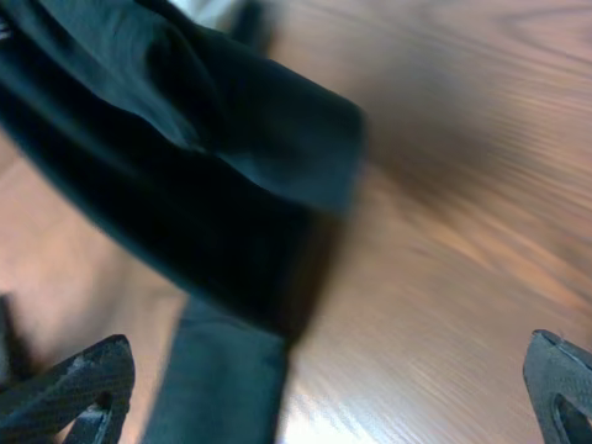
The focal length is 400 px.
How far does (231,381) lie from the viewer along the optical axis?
0.338 m

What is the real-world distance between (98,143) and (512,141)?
0.312 m

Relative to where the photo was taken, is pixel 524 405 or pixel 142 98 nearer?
pixel 142 98

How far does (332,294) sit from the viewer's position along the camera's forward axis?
1.124ft

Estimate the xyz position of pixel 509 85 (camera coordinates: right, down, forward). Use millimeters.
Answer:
(201, -128, 358)

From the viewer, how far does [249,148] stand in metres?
0.197

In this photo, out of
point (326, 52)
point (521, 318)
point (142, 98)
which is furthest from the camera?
point (326, 52)

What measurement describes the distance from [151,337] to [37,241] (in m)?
0.336

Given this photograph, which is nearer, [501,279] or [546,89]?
[501,279]

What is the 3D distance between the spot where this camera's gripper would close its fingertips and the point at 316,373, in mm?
237

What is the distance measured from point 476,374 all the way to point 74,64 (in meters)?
0.289

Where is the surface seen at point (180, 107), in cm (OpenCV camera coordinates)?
(-4.8, -4.8, 17.2)

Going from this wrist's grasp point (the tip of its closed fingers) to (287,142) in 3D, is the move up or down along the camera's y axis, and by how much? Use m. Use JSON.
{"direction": "up", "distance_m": 0.074}

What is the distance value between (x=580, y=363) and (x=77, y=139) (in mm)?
225

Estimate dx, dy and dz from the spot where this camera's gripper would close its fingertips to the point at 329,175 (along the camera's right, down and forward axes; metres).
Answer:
(0.011, -0.058, 0.111)

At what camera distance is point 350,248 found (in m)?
0.356

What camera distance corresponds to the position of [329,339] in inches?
12.73

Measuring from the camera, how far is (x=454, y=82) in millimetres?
392

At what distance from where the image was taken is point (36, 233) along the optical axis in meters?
0.645

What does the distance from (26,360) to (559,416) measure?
0.578 m

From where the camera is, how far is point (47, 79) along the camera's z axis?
19.4cm

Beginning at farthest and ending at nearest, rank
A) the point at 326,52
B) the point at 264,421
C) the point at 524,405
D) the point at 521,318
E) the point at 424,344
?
the point at 326,52 → the point at 264,421 → the point at 424,344 → the point at 521,318 → the point at 524,405

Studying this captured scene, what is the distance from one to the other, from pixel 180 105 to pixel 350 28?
426 millimetres

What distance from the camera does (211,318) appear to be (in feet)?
1.244

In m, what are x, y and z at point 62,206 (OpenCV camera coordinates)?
(-0.363, -0.024, 0.650)

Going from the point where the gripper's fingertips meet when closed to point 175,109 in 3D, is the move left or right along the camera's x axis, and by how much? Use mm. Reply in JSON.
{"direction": "left", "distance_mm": 57}
